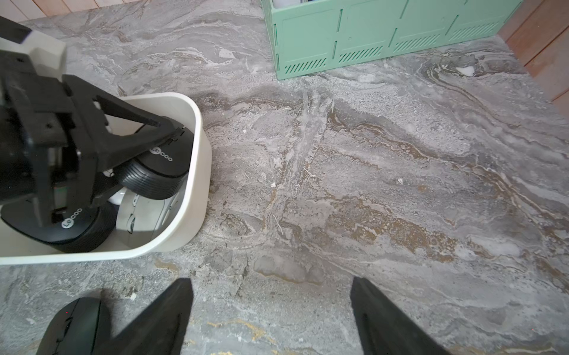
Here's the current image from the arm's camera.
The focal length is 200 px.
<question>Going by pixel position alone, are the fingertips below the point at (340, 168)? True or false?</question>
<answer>True.</answer>
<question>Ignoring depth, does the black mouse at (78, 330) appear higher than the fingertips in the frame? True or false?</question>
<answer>False.</answer>
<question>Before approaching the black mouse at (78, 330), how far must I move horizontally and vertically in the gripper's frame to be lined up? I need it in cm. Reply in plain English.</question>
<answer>The in-plane displacement from the gripper axis to the black mouse at (78, 330) amounts to 17.8 centimetres left and 11.2 centimetres down.</answer>
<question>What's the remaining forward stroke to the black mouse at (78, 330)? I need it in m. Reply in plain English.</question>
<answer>The approach depth from the fingertips to the black mouse at (78, 330) is about 0.038 metres.</answer>
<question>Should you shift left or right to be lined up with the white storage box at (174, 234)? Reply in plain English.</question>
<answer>To center on the white storage box at (174, 234), the arm must translate left.</answer>
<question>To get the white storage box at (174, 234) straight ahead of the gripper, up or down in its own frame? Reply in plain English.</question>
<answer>In the tool frame, pointing straight at the white storage box at (174, 234) requires the gripper to move down.</answer>
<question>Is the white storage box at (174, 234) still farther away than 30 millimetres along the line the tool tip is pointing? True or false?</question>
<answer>true</answer>
